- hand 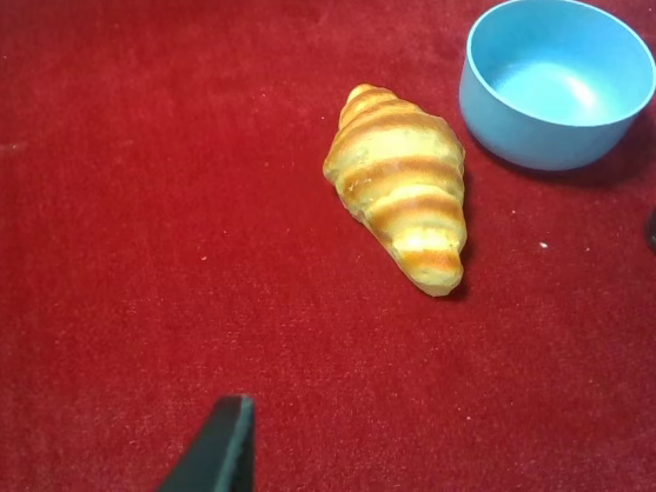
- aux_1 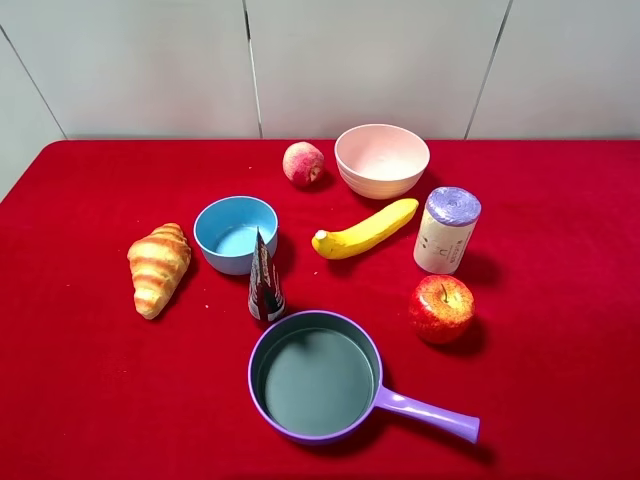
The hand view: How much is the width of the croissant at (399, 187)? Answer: Around 7.0cm across.
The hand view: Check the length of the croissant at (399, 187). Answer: It's 10.8cm long.
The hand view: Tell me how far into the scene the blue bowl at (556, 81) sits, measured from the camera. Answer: Maybe 46.0cm.
